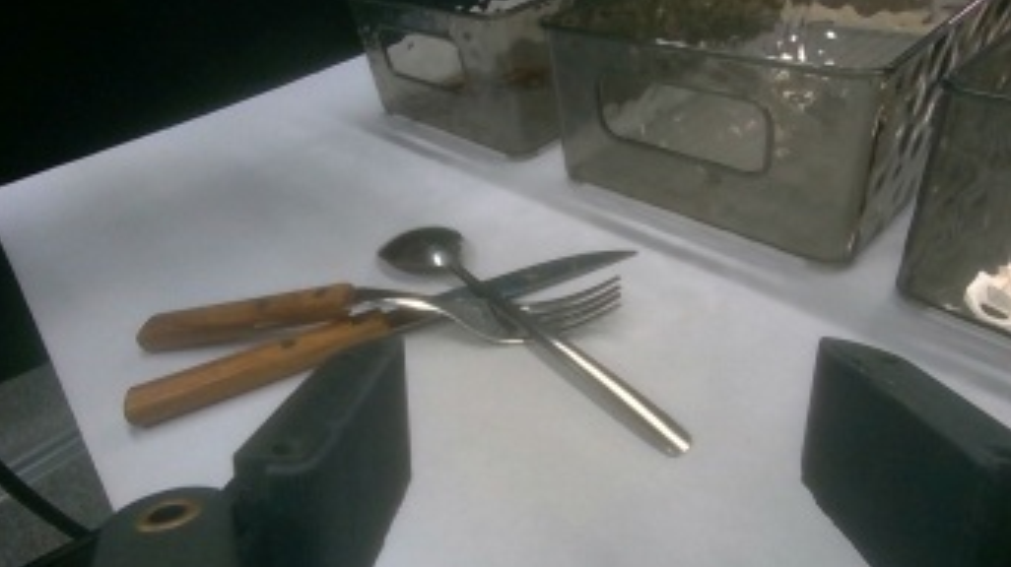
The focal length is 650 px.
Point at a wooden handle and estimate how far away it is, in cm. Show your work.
Position in the image: (164, 400)
Endpoints: (124, 412), (385, 325)
Apparent span = √((385 − 124)² + (412 − 325)²) = 275 px
Real span ≈ 9.5 cm
Depth = focal length × real span / apparent span = 650 × 9.5 / 275 = 22.5 cm
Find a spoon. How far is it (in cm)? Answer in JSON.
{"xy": [427, 252], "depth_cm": 29.4}
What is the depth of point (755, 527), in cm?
17.2
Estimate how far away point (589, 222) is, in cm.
29.9
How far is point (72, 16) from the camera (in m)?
0.966
